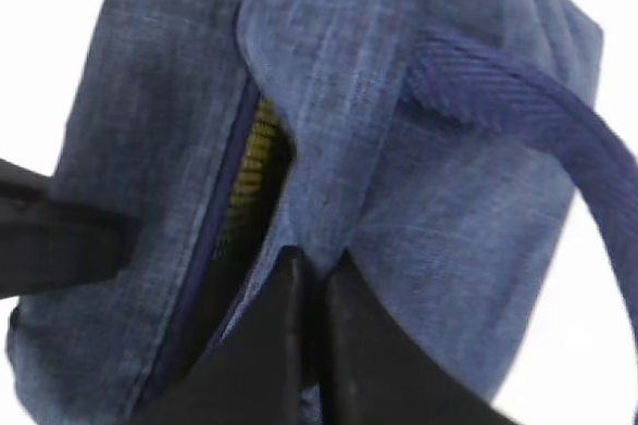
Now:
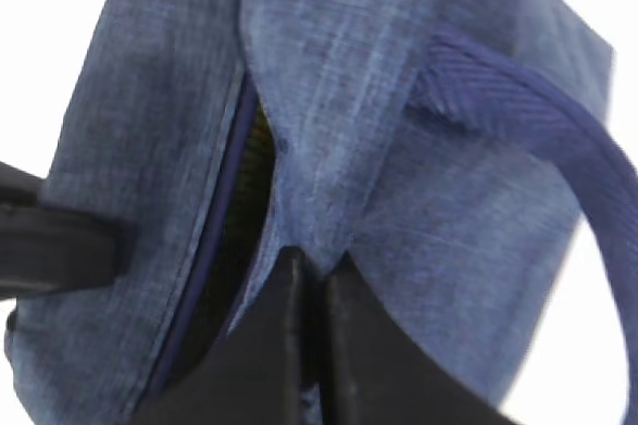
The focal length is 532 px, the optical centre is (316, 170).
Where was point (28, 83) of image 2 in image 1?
[10, 56]
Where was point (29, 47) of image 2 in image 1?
[9, 20]
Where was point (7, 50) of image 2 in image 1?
out of view
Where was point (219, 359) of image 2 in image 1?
on the gripper
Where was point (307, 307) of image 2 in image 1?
on the gripper
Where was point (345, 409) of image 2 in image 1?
on the gripper
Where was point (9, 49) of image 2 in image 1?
out of view
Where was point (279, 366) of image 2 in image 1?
on the gripper
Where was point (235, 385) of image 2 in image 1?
on the gripper
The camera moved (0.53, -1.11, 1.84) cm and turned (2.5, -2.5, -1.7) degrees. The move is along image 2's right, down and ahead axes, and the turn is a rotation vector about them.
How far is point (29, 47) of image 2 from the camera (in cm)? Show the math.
Same point in image 1: (9, 20)
Lens distortion: small
Without the rotation = (9, 20) rotated by (-2.5, 2.5, 1.7) degrees = (46, 40)
Parallax in x = 46 - 29 = 17 px
Pixels from centre = 46 - 316 = -270 px
Depth = (focal length · move right - pixels from centre · move ahead) / parallax = (532 · 0.53 - (-270) · 1.84) / 17 = (281.96 - (-496.8)) / 17 = 778.76 / 17 = 45.8 cm
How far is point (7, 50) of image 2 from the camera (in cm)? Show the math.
Same point in image 1: out of view, so can't triangulate
Estimated depth ≈ 46.7 cm
